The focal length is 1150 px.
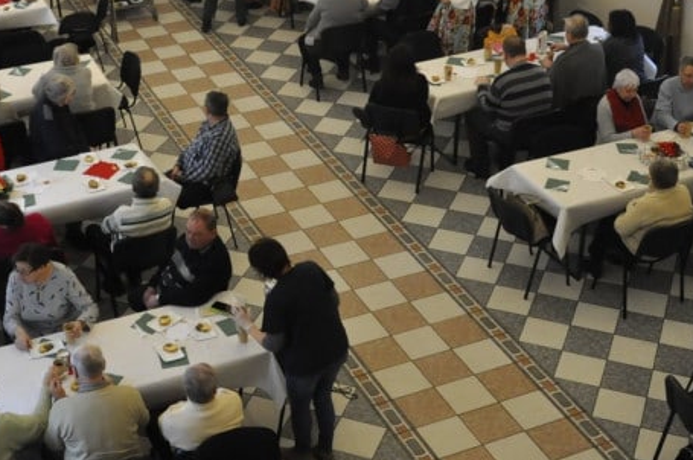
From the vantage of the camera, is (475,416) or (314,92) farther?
(314,92)

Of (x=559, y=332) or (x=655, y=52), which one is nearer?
(x=559, y=332)

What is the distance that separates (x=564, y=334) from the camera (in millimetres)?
8865

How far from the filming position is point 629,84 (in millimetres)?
9516

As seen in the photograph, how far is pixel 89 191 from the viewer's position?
8.82 meters

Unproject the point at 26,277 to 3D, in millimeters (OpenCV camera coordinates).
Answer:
(-2072, 312, 7331)

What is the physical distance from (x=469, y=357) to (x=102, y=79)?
13.8 feet

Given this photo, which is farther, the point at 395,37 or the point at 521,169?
the point at 395,37

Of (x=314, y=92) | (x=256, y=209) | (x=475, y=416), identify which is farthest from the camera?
(x=314, y=92)

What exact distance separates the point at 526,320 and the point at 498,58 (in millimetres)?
2829

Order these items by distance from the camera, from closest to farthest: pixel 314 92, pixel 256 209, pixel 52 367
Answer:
pixel 52 367
pixel 256 209
pixel 314 92

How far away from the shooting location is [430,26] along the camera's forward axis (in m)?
11.8

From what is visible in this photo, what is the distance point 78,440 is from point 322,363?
158 cm

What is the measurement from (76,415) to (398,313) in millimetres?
3378

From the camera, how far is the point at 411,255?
974cm

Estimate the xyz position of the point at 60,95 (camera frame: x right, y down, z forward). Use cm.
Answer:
(-235, -111, 926)

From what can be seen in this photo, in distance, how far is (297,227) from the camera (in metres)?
10.1

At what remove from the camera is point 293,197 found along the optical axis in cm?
1051

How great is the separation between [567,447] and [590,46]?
3.85 meters

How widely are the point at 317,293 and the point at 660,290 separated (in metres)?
3.60

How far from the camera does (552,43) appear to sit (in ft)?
35.9

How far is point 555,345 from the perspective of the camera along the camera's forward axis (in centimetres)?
875

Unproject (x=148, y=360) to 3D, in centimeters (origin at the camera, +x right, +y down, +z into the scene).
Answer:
(-123, 81, 710)
